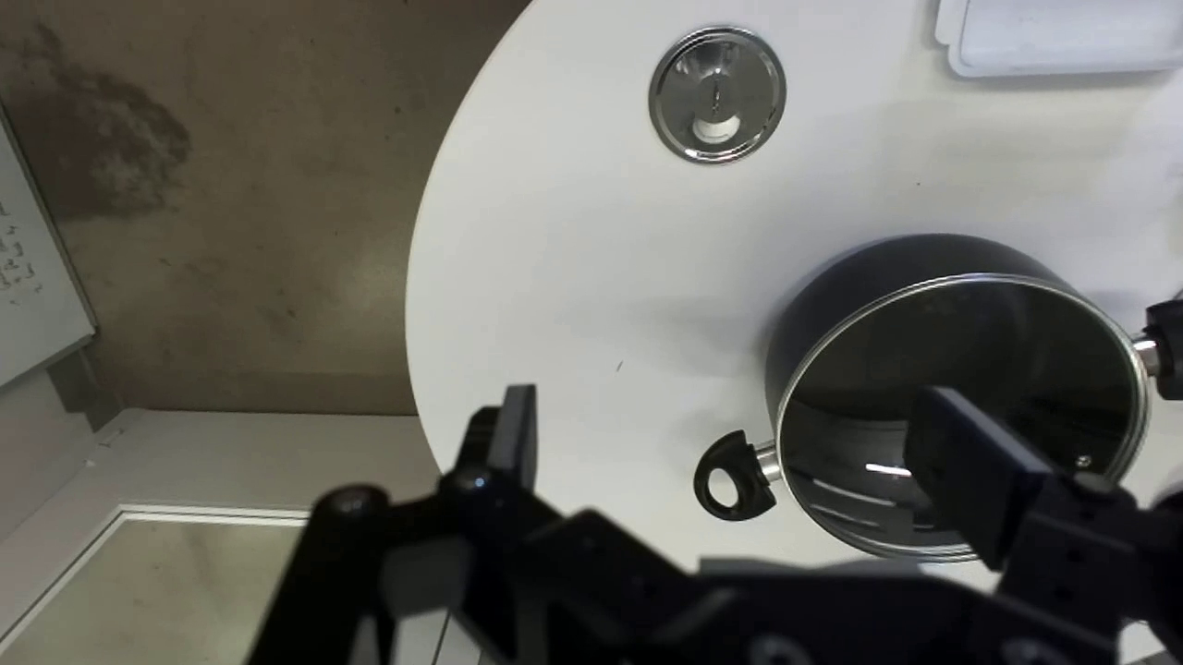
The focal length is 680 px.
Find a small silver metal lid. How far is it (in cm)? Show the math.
Pixel: (716, 89)
Opposite edges: (650, 95), (785, 95)
Size in the image = 785 − 650 = 135 px
Physical size ≈ 10.0 cm
Distance from the camera = focal length × physical size / size in the image = 680 × 10.0 / 135 = 50.4 cm
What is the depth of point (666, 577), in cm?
8.6
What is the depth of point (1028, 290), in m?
0.516
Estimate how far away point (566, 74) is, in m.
0.515
